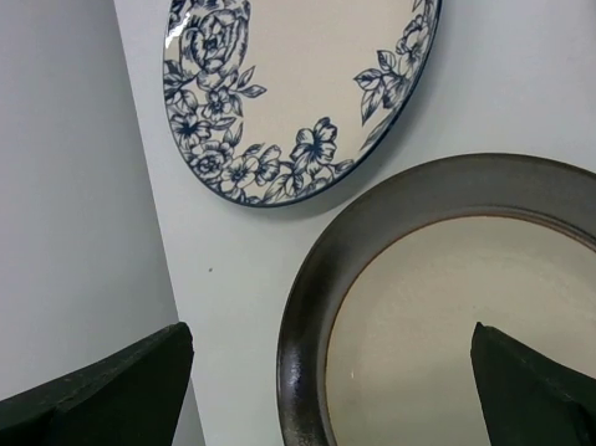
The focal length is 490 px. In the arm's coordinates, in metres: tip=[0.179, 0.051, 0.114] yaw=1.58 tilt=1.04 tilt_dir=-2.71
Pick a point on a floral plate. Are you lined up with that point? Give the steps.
Floral plate: pixel (298, 61)
Going straight down, the gripper lands at: (465, 317)
Error right in the picture: about -0.105 m
Error up in the picture: about 0.156 m
Picture right, in the arm's axes = (cos(yaw), sin(yaw)) = (cos(1.58), sin(1.58)) = (-0.009, 1.000)
Picture up, in the arm's axes = (-sin(yaw), cos(yaw)) = (-1.000, -0.009)
Move = error right * picture right + error up * picture up = -0.105 * (-0.009, 1.000) + 0.156 * (-1.000, -0.009) = (-0.155, -0.106) m
Goal = tip + move = (0.179, 0.051) + (-0.155, -0.106) = (0.024, -0.055) m
Length of the move = sqrt((-0.155)^2 + (-0.106)^2) = 0.188 m
Lined up (within 0.02 m)? 0.188 >= 0.02, so no
